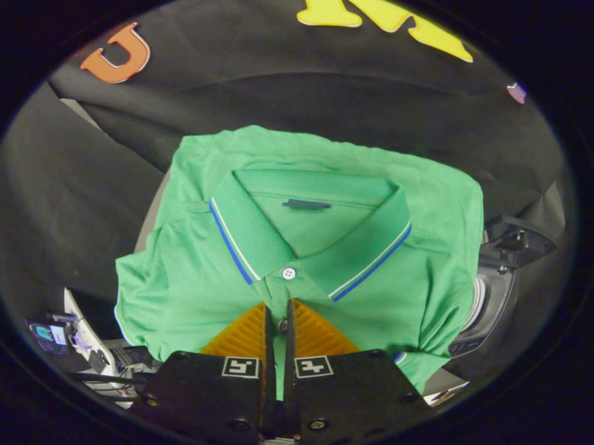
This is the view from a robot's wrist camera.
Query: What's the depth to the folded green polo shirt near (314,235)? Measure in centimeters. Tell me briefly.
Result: The range from the camera to the folded green polo shirt near (314,235) is 14.8 cm.
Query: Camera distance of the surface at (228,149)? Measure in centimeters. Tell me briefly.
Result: Seen from the camera, the surface at (228,149) lies at a depth of 19.7 cm.
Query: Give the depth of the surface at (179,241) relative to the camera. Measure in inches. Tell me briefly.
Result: Measured from the camera, the surface at (179,241) is 6.5 in away.
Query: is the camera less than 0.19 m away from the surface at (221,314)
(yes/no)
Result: Yes.
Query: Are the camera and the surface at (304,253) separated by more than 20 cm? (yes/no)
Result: No.
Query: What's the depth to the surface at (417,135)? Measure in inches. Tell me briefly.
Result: The surface at (417,135) sits 18.8 in from the camera.
